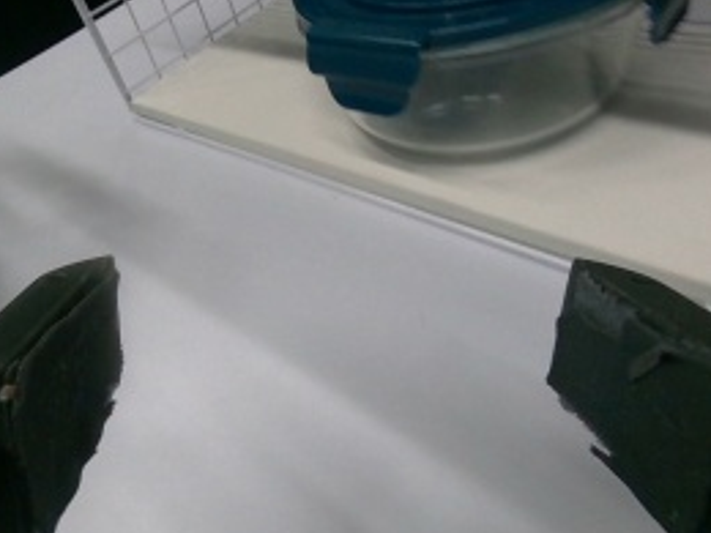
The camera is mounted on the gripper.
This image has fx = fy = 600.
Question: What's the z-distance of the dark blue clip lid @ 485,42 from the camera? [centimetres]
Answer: The depth is 21.0 centimetres.

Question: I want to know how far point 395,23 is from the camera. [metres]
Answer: 0.219 metres or so.

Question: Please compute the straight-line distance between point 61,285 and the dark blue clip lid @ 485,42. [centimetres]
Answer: Approximately 17.5 centimetres.

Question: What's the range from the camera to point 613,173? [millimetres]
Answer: 239 millimetres.

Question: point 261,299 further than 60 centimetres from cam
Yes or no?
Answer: No.

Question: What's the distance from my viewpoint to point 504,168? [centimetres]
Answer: Estimated at 25.3 centimetres.

